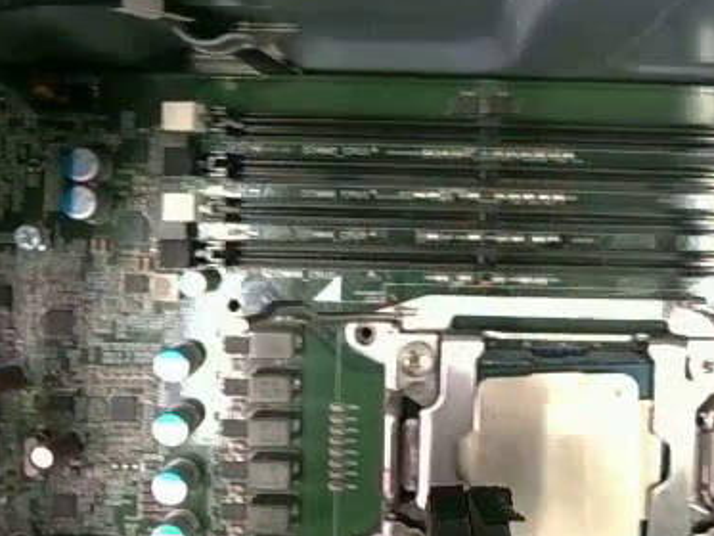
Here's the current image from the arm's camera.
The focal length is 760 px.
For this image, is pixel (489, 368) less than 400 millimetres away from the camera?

Yes.

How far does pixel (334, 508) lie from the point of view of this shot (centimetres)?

Around 18.9 centimetres.

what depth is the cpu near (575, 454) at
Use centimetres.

Around 17.7 centimetres.

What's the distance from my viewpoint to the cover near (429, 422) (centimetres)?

Around 18.0 centimetres.

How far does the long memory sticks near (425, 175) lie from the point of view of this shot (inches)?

Around 7.2 inches.

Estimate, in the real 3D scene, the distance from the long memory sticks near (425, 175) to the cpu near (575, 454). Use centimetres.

Around 7.5 centimetres.

